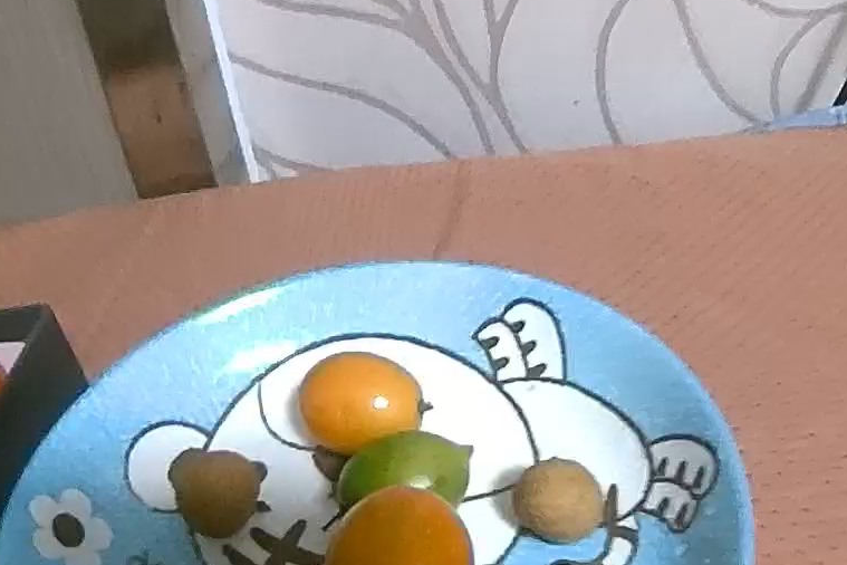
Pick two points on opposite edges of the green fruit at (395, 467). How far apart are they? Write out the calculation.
Real size ≈ 3.6 cm
Opposite edges: (342, 469), (468, 466)
Size in pixels = √((468 - 342)² + (469 - 466)²) = 126 px
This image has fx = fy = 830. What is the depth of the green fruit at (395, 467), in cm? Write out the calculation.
Distance from the camera = focal length · real size / size in pixels = 830 · 3.6 / 126 = 23.7 cm
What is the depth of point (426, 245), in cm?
35.2
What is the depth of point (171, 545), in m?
0.244
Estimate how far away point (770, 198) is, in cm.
35.0
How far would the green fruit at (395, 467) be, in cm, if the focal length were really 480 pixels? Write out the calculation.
Distance from the camera = focal length · real size / size in pixels = 480 · 3.6 / 126 = 13.7 cm
